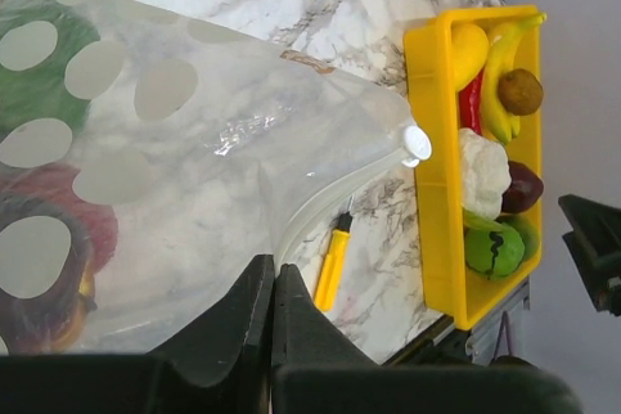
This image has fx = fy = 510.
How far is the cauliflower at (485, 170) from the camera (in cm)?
59.4
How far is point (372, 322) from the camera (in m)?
0.580
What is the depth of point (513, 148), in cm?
72.3
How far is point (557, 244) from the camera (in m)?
0.820
